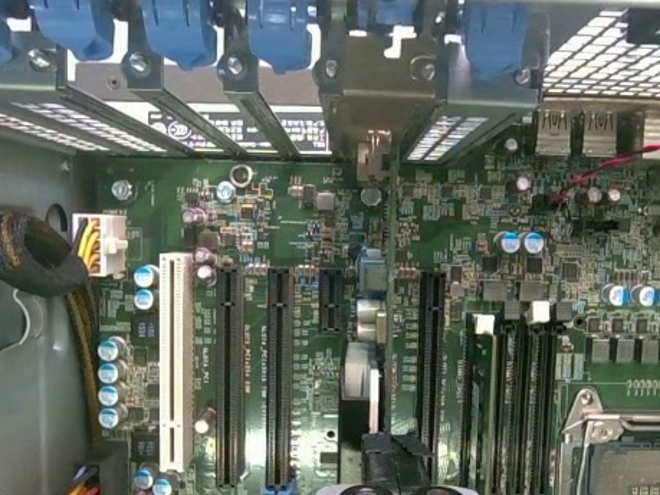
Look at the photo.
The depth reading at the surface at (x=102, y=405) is 231 mm.
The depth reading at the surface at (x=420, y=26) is 116 mm.
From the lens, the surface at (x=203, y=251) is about 227 mm away.
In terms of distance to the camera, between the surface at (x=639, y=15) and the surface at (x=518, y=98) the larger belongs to the surface at (x=518, y=98).
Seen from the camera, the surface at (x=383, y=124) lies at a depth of 150 mm.
